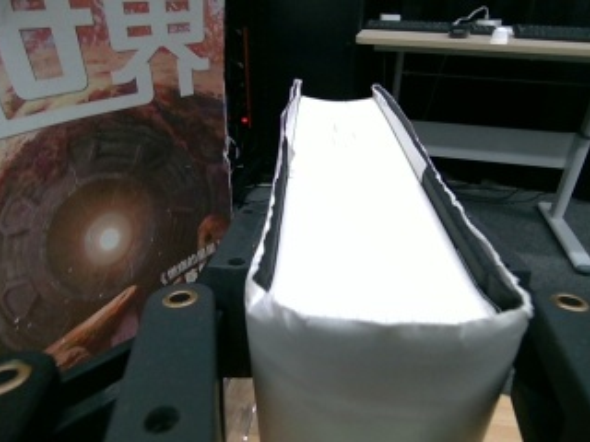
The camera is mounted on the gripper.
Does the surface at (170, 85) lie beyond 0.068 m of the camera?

Yes

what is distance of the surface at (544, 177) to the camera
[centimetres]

Approx. 181.0 cm

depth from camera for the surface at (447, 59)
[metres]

Approx. 1.540 m

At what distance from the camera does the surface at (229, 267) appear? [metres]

Approx. 0.079 m

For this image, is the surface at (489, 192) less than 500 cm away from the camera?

Yes

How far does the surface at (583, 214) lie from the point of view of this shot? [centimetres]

Approx. 170.8 cm

